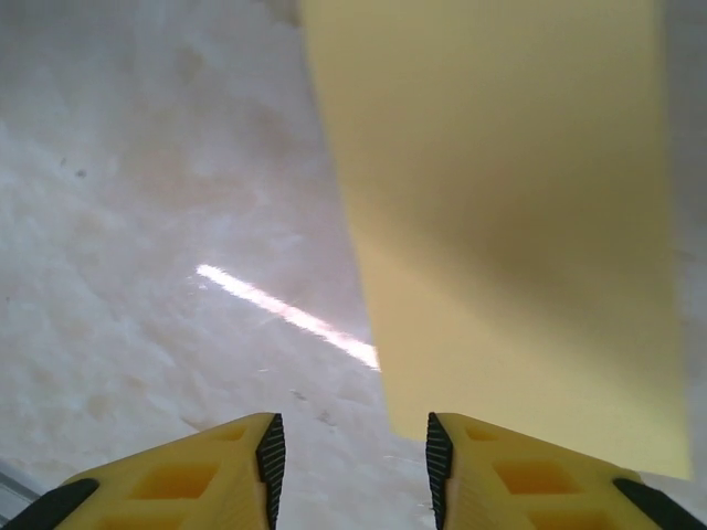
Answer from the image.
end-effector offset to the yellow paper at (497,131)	right: 5.0 cm, up: 5.0 cm, forward: 8.8 cm
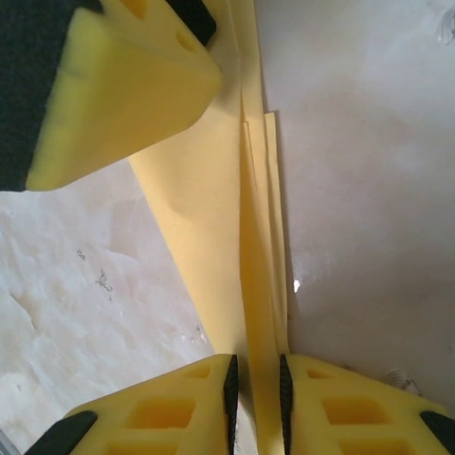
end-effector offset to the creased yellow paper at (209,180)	left: 1.3 cm, up: 4.2 cm, forward: 2.5 cm
